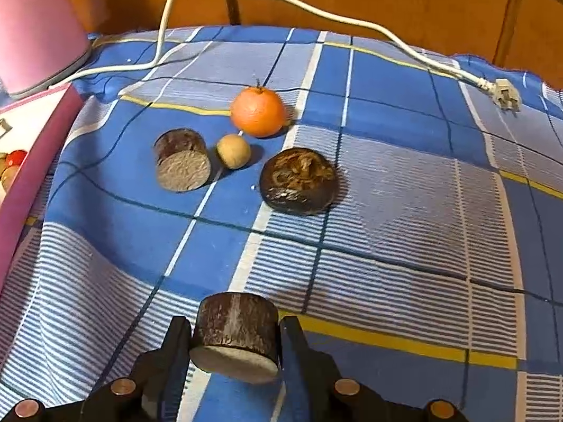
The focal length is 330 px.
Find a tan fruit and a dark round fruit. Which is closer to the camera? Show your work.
Tan fruit: pixel (234, 150), depth ≈ 20.7 cm
Dark round fruit: pixel (297, 181), depth ≈ 17.8 cm
Comparison: 17.8 < 20.7
Closer to the camera: dark round fruit
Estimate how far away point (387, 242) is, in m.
0.173
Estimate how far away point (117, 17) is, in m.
0.424
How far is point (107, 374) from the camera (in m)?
0.123
